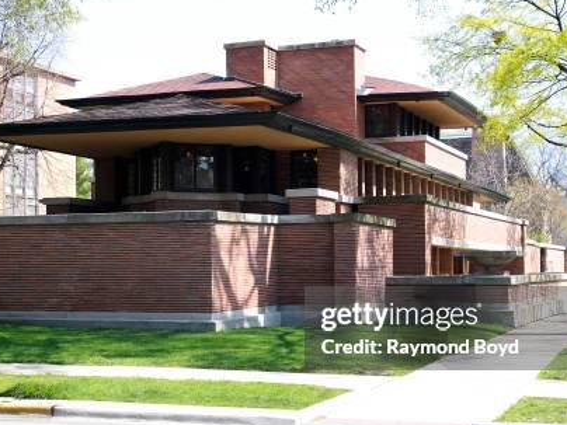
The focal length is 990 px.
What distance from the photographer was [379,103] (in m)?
38.2

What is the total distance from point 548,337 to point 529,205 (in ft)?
163

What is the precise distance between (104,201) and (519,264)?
18.0 m

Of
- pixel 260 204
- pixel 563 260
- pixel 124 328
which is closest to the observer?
pixel 124 328

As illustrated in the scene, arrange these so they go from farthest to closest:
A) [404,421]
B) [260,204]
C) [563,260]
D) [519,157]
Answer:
1. [519,157]
2. [563,260]
3. [260,204]
4. [404,421]

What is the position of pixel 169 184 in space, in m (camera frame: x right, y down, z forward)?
(-3.24, -0.80, 27.88)

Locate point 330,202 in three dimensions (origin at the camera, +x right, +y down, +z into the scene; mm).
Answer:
(1363, -284, 28901)

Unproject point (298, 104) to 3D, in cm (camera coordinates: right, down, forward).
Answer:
(55, -404, 3721)

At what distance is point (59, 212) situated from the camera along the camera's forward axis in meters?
30.4

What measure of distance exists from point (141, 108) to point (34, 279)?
7.02m

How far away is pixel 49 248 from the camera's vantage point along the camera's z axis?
22.8 meters

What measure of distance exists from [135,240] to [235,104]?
40.5ft

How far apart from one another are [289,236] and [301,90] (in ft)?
45.0

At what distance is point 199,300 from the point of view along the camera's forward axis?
21443 millimetres

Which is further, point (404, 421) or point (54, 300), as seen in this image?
point (54, 300)

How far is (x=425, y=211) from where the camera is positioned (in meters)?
30.3

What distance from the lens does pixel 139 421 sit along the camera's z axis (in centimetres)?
1213

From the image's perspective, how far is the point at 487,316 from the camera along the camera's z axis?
24.1 m

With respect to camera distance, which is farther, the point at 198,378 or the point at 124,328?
the point at 124,328

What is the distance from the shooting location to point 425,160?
3950 centimetres

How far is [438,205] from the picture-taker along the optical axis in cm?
3184

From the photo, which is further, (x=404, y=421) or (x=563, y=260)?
(x=563, y=260)

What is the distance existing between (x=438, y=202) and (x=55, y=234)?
535 inches
